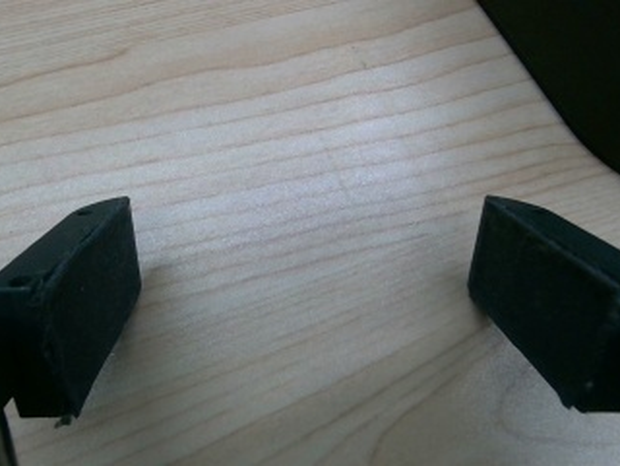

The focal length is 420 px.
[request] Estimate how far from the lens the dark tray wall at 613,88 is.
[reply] 11.0 cm
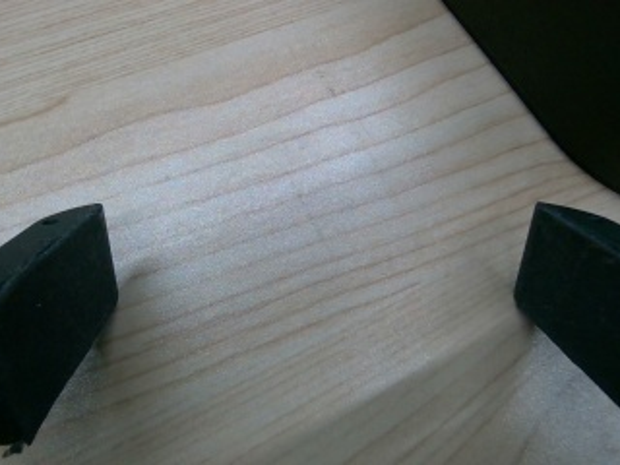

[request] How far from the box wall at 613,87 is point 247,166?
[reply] 8.5 cm
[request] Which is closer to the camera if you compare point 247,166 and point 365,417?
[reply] point 365,417
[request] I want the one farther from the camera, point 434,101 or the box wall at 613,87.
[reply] point 434,101
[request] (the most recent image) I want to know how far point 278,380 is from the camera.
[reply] 8.9 cm
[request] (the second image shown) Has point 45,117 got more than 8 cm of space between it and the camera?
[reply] yes
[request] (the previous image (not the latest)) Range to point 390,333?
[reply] 9.8 cm
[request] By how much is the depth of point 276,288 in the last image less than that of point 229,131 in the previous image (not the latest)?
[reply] 2.1 cm
